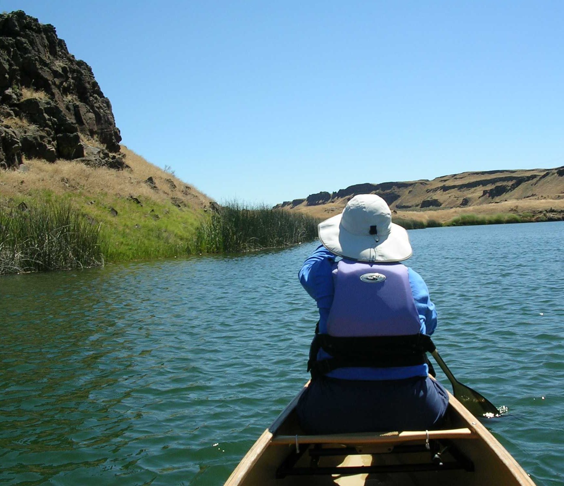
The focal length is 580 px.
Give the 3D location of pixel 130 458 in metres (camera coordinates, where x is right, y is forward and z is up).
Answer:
(-1.57, 5.99, -2.24)

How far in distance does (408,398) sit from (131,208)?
38027mm

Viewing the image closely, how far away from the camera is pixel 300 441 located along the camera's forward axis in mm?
3979

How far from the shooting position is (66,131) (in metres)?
45.3

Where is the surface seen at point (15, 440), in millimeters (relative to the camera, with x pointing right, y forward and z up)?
(-3015, 6504, -2223)

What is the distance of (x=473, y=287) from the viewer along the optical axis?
54.1ft

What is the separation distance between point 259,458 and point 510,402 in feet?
14.1

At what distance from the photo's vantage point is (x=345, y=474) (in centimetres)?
415

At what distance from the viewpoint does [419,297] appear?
163 inches

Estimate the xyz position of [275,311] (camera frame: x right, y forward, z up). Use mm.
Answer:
(-164, 14172, -1673)

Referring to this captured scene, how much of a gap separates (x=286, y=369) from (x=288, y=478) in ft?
14.9

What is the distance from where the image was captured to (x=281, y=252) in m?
35.2

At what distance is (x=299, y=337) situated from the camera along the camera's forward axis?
36.1ft

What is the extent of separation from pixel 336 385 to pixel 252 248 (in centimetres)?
3414

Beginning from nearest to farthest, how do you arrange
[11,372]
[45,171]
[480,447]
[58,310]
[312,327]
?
1. [480,447]
2. [11,372]
3. [312,327]
4. [58,310]
5. [45,171]

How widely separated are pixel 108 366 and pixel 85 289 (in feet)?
33.2

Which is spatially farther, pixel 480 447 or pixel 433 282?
pixel 433 282

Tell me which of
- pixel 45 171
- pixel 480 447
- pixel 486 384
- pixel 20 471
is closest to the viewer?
pixel 480 447

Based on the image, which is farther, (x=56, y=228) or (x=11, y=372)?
(x=56, y=228)

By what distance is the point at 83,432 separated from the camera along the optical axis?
6758 millimetres

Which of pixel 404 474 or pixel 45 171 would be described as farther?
pixel 45 171

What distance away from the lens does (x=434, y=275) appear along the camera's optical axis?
65.6 ft

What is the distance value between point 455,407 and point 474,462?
1.57ft
